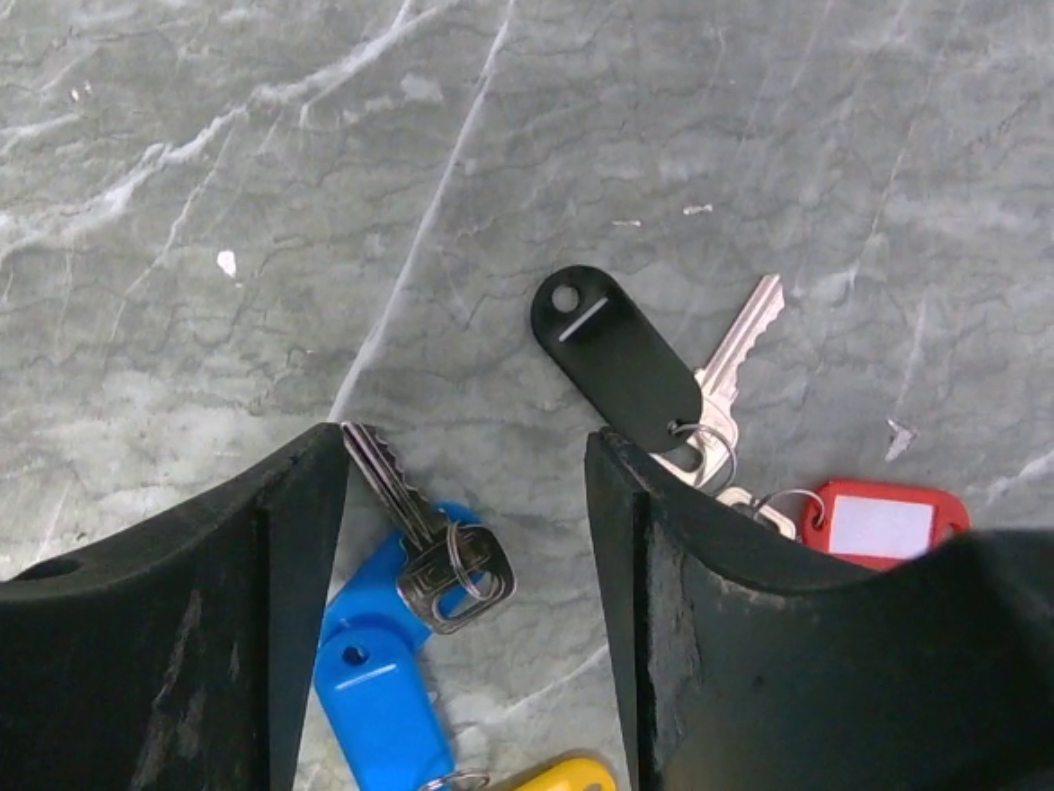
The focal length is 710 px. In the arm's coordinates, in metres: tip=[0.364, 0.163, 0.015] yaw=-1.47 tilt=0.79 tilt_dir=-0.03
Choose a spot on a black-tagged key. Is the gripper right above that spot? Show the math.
Black-tagged key: pixel (589, 324)
Where the gripper would land: (472, 426)
Error right in the picture ~ 0.026 m
Error up in the picture ~ 0.022 m
Picture right, in the arm's axes = (cos(yaw), sin(yaw)) = (cos(-1.47), sin(-1.47)) = (0.101, -0.995)
Picture up, in the arm's axes = (-sin(yaw), cos(yaw)) = (0.995, 0.101)
Move = error right * picture right + error up * picture up = 0.026 * (0.101, -0.995) + 0.022 * (0.995, 0.101) = (0.025, -0.024) m
New position = tip + move = (0.364, 0.163) + (0.025, -0.024) = (0.389, 0.139) m
Length of the move = sqrt(0.025**2 + (-0.024)**2) = 0.035 m
Lined up (within 0.02 m)? 0.035 >= 0.02, so no
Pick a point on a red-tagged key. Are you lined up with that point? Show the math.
Red-tagged key: pixel (880, 525)
Where the gripper would land: (472, 426)
Error right in the picture ~ 0.102 m
Error up in the picture ~ -0.027 m
Picture right, in the arm's axes = (cos(yaw), sin(yaw)) = (cos(-1.47), sin(-1.47)) = (0.101, -0.995)
Picture up, in the arm's axes = (-sin(yaw), cos(yaw)) = (0.995, 0.101)
Move = error right * picture right + error up * picture up = 0.102 * (0.101, -0.995) + (-0.027) * (0.995, 0.101) = (-0.017, -0.104) m
New position = tip + move = (0.364, 0.163) + (-0.017, -0.104) = (0.347, 0.059) m
Length of the move = sqrt((-0.017)**2 + (-0.104)**2) = 0.105 m
Lined up (within 0.02 m)? 0.105 >= 0.02, so no
